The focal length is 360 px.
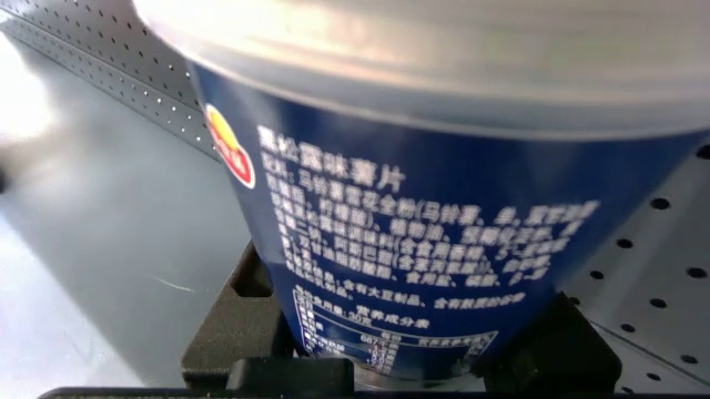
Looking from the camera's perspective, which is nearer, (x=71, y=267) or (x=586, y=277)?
(x=586, y=277)

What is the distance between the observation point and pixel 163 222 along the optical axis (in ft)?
1.10

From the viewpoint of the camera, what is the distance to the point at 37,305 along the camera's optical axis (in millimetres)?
278

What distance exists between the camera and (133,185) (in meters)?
0.37

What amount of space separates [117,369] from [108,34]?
317 millimetres

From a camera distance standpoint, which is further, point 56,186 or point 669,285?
point 56,186

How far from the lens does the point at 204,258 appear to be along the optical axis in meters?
0.31

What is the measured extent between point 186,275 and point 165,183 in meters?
0.13

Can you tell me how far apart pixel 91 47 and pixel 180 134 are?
140mm

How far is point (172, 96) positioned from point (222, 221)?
0.14m

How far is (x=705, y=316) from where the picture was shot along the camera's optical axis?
0.509ft

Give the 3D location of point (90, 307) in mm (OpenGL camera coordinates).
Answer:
(-202, -84, -275)

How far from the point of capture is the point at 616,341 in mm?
194

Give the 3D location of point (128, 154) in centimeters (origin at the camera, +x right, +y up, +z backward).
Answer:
(-25.4, 5.0, -40.5)

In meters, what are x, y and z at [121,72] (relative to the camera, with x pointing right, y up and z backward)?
(-0.258, 0.140, -0.398)

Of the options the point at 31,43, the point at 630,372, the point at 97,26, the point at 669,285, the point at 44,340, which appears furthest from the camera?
the point at 31,43

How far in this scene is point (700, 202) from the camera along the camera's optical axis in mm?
130

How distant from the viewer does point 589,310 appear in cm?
19.2

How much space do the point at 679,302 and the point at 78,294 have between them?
384 mm

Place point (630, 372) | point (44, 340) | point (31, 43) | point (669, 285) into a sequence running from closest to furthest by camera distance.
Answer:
1. point (669, 285)
2. point (630, 372)
3. point (44, 340)
4. point (31, 43)

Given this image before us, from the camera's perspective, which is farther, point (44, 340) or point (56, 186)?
point (56, 186)

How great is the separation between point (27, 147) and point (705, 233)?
592 mm

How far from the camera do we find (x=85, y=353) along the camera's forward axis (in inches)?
9.86
